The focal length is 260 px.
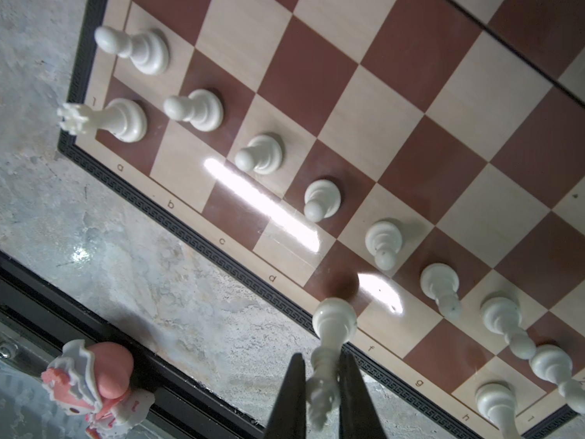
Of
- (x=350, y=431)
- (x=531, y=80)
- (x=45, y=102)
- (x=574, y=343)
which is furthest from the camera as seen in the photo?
(x=45, y=102)

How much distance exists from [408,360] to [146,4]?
19.2cm

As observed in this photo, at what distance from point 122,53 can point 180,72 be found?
0.02m

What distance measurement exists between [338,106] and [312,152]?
0.067ft

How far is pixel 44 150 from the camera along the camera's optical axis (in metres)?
0.17

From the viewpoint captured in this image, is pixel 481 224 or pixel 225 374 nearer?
pixel 481 224

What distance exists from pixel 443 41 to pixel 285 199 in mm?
84

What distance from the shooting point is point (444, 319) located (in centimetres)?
11.8

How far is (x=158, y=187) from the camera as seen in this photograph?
140 mm

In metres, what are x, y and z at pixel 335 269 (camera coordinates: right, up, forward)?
(0.022, -0.023, 0.126)

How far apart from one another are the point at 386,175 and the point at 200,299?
0.13 metres

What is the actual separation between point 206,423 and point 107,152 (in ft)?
0.61

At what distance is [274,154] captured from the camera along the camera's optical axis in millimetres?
112

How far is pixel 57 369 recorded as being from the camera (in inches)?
6.67

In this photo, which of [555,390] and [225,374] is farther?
[225,374]

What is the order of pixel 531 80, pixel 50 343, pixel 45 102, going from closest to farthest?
pixel 531 80, pixel 45 102, pixel 50 343

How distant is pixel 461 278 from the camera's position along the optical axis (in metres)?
0.11

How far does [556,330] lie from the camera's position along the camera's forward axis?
10.5cm

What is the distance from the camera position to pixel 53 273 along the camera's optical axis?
0.655 ft

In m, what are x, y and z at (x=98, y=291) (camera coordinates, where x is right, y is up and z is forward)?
(-0.130, -0.046, 0.194)

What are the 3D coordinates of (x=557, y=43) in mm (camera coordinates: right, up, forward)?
(90, 56, 79)

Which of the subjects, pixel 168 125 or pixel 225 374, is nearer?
pixel 168 125

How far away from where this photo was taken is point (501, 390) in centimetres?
11.6
